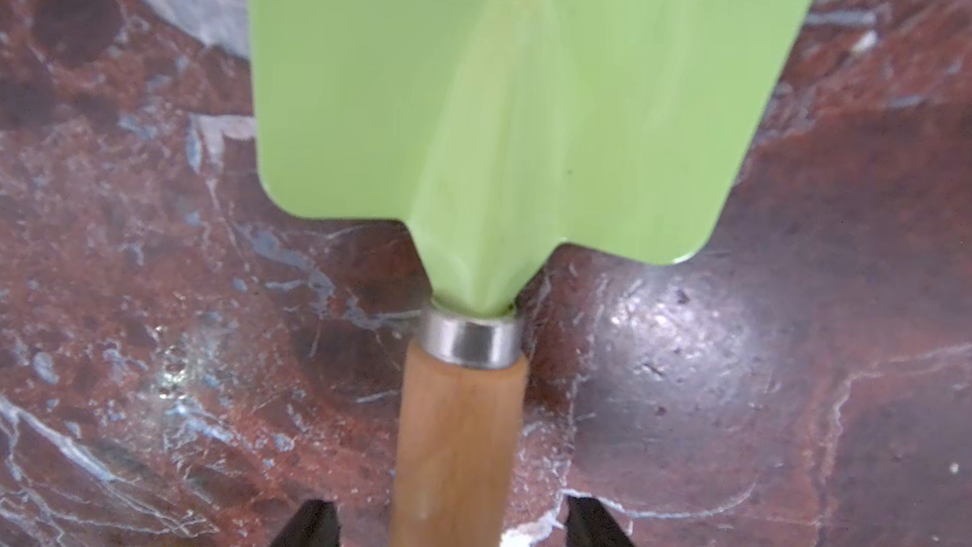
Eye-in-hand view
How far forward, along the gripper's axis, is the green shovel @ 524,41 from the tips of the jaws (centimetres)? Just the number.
0.8
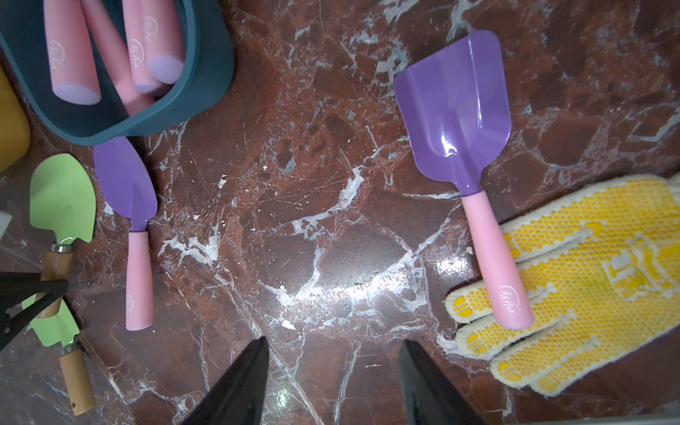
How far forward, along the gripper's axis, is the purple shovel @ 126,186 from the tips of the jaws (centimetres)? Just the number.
18.6
